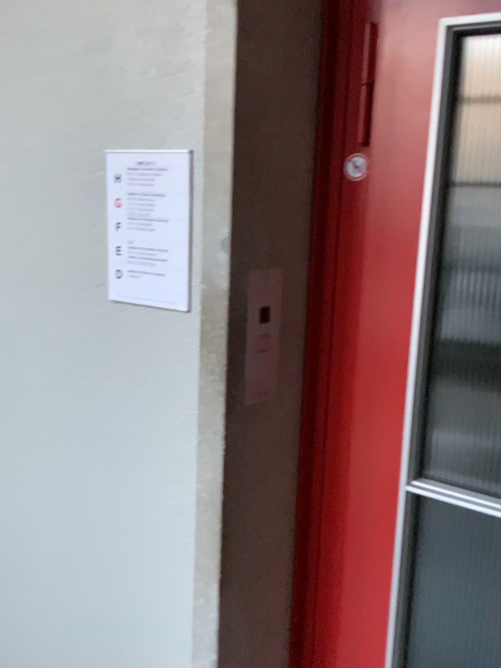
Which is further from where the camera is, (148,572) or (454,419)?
(454,419)

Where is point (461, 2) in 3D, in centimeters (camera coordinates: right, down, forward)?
(37, -58, 122)

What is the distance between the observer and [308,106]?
52.7 inches

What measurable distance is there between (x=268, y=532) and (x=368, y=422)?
12.1 inches

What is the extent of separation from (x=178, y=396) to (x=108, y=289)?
0.27 m

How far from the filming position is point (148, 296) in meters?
1.40

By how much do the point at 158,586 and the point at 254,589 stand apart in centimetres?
22

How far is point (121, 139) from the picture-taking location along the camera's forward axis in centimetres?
139

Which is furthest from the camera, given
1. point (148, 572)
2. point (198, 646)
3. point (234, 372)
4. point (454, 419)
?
point (454, 419)

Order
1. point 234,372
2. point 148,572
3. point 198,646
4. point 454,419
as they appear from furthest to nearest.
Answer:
point 454,419 > point 148,572 > point 198,646 > point 234,372

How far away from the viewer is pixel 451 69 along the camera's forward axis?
4.24ft

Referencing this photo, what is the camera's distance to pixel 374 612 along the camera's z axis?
4.94 ft

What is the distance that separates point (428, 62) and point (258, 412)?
722 mm

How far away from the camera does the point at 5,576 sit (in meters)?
1.85

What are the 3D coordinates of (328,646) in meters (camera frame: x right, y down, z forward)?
(0.18, 0.71, 1.60)

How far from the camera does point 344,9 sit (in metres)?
1.32

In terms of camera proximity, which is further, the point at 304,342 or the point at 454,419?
the point at 454,419

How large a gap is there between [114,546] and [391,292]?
829 millimetres

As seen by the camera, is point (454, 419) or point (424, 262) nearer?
point (424, 262)

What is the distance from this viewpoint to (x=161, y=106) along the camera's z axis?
132cm

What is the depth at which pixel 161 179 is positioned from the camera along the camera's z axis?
1.34m

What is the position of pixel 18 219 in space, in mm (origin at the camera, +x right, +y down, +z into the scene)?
(-531, -262, 1609)

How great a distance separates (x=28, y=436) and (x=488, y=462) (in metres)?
2.78
